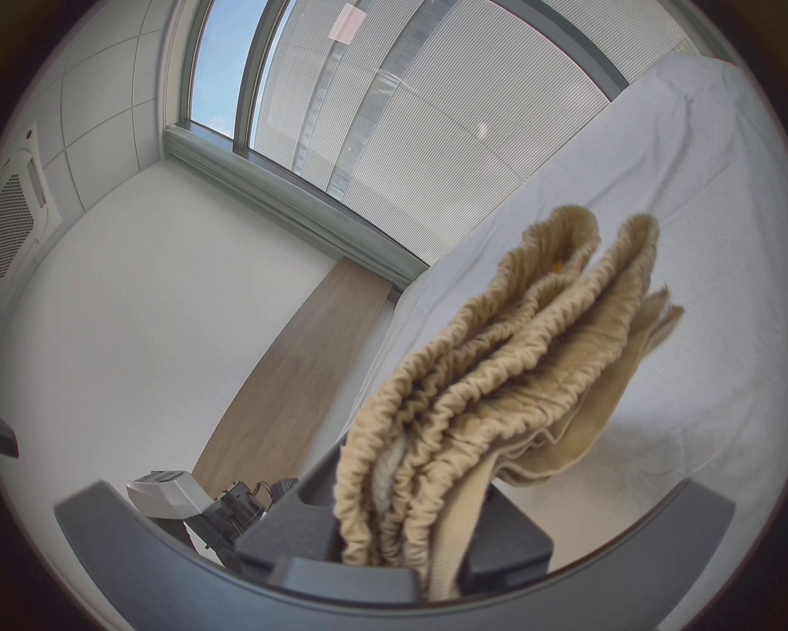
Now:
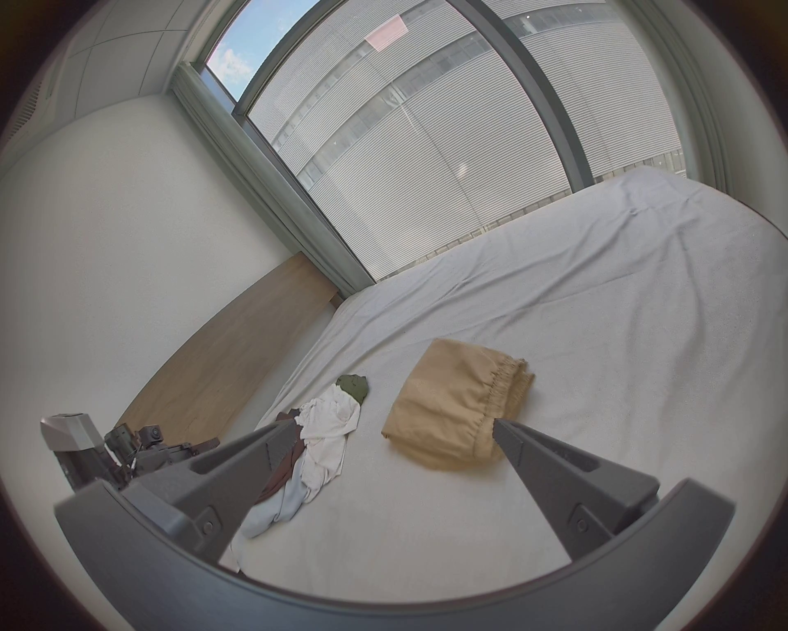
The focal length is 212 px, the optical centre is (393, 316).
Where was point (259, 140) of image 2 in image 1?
[274, 167]
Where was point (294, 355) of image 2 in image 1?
[362, 363]
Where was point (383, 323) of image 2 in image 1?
[448, 307]
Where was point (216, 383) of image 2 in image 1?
[288, 408]
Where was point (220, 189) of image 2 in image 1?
[249, 223]
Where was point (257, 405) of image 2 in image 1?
[333, 422]
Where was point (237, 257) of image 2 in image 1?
[284, 280]
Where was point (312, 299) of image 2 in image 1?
[369, 301]
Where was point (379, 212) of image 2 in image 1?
[411, 190]
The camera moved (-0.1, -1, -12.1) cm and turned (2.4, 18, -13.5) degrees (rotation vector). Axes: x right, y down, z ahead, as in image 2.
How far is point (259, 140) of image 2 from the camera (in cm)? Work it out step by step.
In image 1: (274, 167)
Lens distortion: too large to triangulate
Depth by eye ≈ 104.2 cm
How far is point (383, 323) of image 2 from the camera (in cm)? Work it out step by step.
In image 1: (448, 307)
Lens distortion: small
With the camera's turn undone = (448, 307) rotated by (-2.4, -18, 13.5) degrees = (380, 321)
Shift in x = 380 − 383 = -3 px, too small to triangulate
Depth by eye ≈ 83.2 cm
